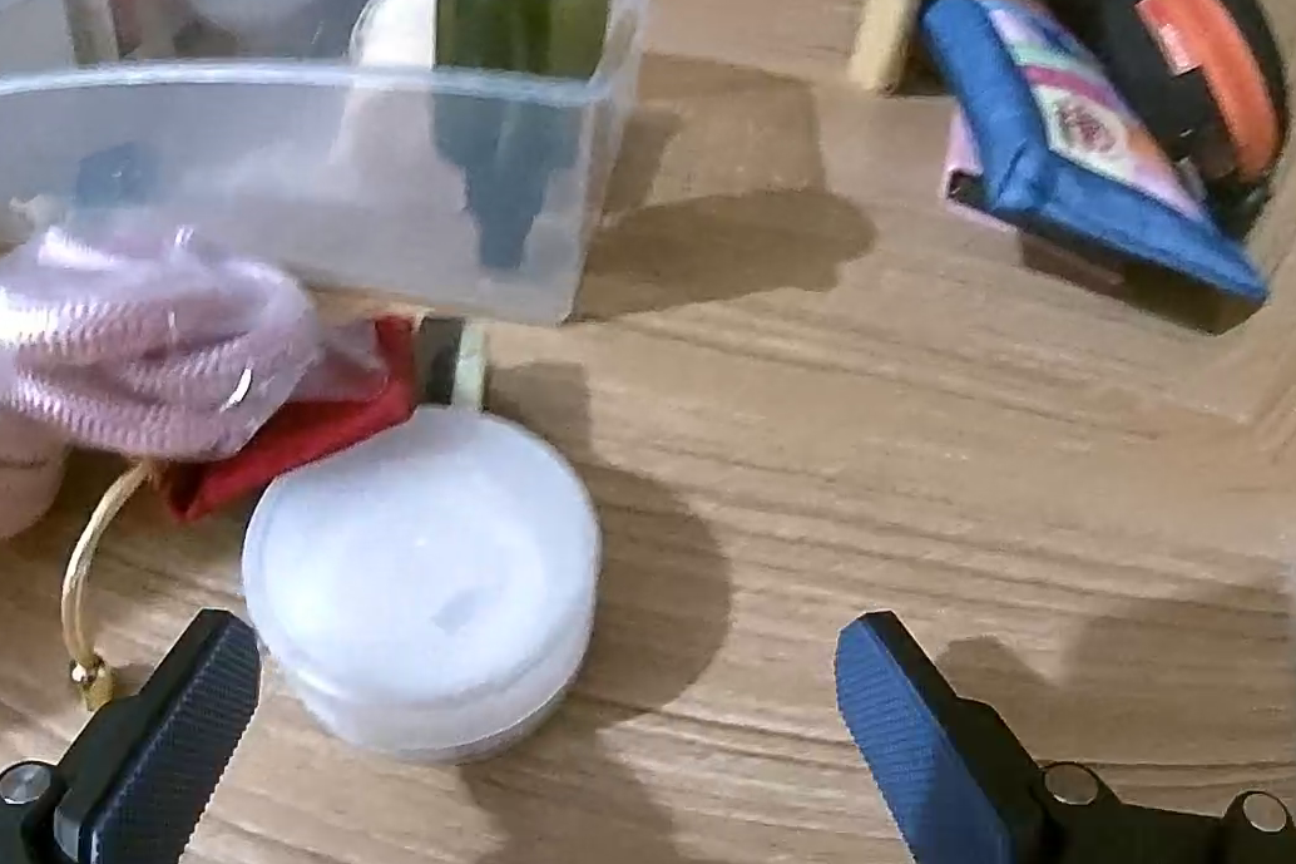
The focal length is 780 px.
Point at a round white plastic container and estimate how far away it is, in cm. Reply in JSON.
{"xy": [419, 576], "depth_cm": 13.0}
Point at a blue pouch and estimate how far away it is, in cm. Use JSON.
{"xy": [1073, 168], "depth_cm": 19.5}
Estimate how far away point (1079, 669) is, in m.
0.143
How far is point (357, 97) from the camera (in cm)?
16.8
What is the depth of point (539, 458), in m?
0.146
